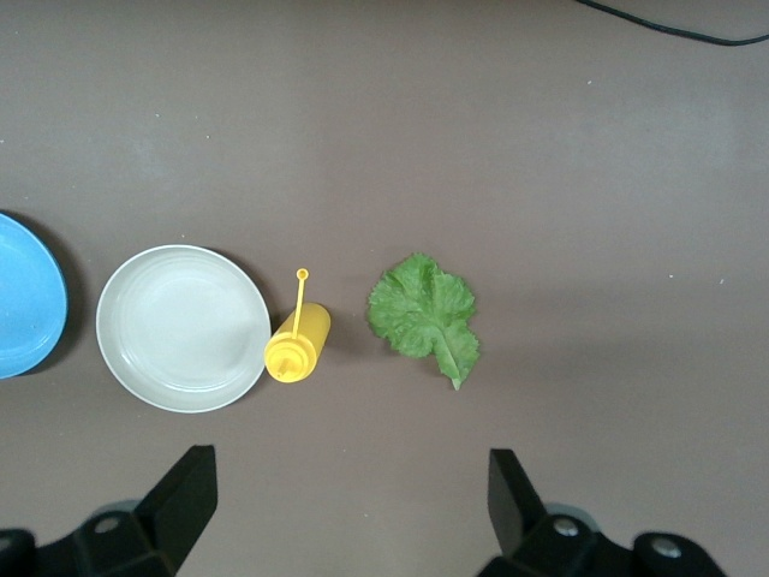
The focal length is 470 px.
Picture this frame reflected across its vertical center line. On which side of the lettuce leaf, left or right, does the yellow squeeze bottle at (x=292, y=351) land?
Right.

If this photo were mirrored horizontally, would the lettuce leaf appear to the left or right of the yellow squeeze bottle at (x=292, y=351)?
Left.

